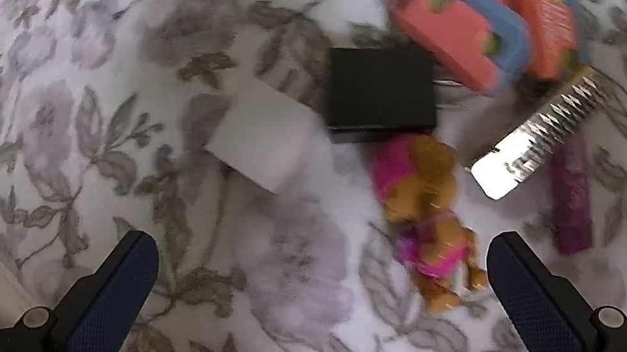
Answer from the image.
In a vertically flipped version of this photo, is the toy dog on the left or right? right
If the photo were rotated 90 degrees counterclockwise, would the toy dog appear below or above the white plug cube seen at x=259, y=141? above
Mirror the photo across its vertical centre line. From the white plug cube seen at x=259, y=141, which way is the black adapter now, right or left? left
Looking from the bottom of the picture upward, is the patterned metal bar seen earlier than the toy dog? no
Should the camera swing left or right to carry the patterned metal bar away from the centre of the view? left
